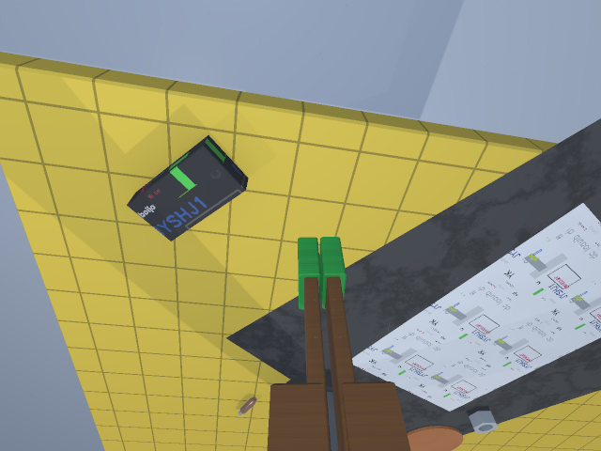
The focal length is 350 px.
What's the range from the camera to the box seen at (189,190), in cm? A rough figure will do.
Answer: The depth is 26 cm.
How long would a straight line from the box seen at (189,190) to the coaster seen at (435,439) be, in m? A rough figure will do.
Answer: Around 0.56 m, point to point.
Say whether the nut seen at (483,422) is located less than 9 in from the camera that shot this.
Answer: nope
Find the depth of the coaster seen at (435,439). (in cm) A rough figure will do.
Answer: That's 56 cm.
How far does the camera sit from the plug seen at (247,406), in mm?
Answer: I'd say 476 mm.
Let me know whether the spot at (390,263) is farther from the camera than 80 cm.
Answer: nope
